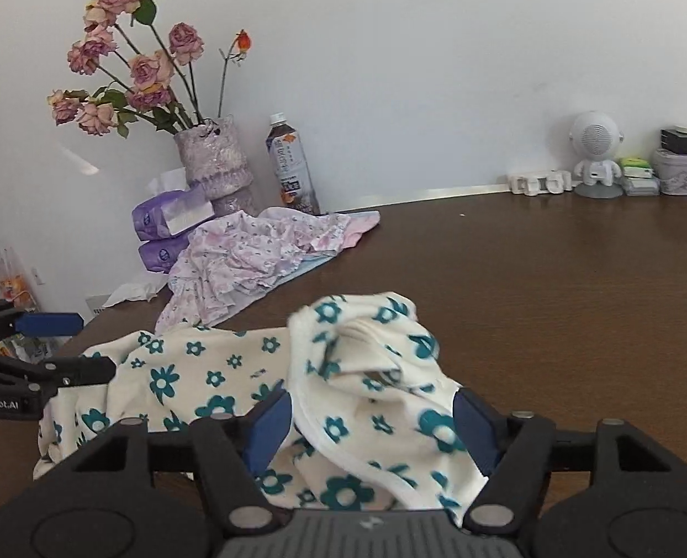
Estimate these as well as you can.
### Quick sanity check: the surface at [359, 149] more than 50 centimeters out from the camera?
Yep.

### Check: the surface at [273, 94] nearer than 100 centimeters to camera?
Yep.

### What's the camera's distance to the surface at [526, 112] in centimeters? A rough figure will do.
About 59 centimeters.

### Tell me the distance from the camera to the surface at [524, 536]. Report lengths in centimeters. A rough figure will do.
About 5 centimeters.

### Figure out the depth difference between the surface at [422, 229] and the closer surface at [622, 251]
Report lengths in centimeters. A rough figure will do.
About 20 centimeters.

